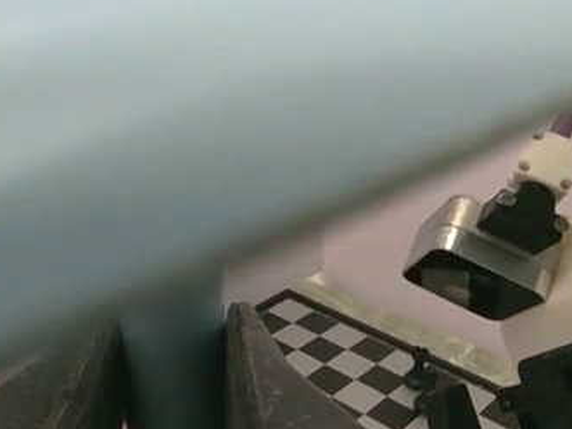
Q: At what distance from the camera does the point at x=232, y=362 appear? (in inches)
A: 4.4 in
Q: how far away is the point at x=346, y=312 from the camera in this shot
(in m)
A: 0.856 m
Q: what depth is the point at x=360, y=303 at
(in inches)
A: 34.7 in
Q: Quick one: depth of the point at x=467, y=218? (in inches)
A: 10.4 in
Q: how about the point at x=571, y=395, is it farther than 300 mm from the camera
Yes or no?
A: no
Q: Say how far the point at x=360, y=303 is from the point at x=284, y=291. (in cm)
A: 9.2 cm
